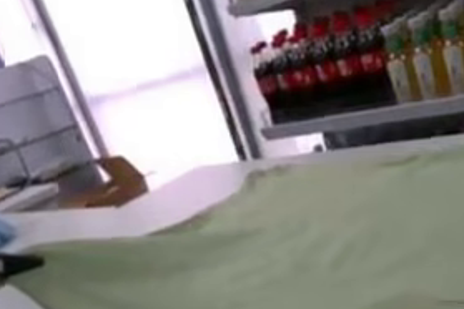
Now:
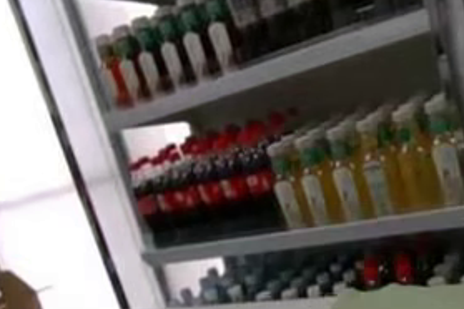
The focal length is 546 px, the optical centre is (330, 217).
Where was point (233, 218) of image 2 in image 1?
[347, 94]
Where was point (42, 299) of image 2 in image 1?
[148, 182]
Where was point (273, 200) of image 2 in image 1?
[385, 77]
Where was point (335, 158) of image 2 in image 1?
[445, 37]
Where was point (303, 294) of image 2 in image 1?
hidden
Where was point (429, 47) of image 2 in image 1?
out of view
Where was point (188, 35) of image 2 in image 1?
out of view
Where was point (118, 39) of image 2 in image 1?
out of view
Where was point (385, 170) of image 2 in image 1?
out of view
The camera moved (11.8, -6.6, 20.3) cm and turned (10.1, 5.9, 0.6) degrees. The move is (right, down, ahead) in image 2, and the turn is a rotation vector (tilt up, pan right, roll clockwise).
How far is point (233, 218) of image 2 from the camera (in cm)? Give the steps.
Match in image 1: (347, 94)
Lens distortion: small
Corrected for the turn = (347, 94) rotated by (-10.1, -5.9, -0.6) degrees = (290, 192)
Disparity in x = 290 - 233 = 57 px
Pixels from centre = 290 - 330 = -40 px
Depth = (focal length * move right - pixels from centre * move ahead) / disparity = (546 * 11.8 - (-40) * 20.3) / 57 = (6442.8 - (-812)) / 57 = 7254.8 / 57 = 127.3 cm
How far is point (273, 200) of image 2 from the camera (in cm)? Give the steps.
Match in image 1: (385, 77)
Lens distortion: small
Corrected for the turn = (385, 77) rotated by (-10.1, -5.9, -0.6) degrees = (327, 176)
Disparity in x = 327 - 273 = 54 px
Pixels from centre = 327 - 330 = -3 px
Depth = (focal length * move right - pixels from centre * move ahead) / disparity = (546 * 11.8 - (-3) * 20.3) / 54 = (6442.8 - (-60.9)) / 54 = 6503.7 / 54 = 120.4 cm
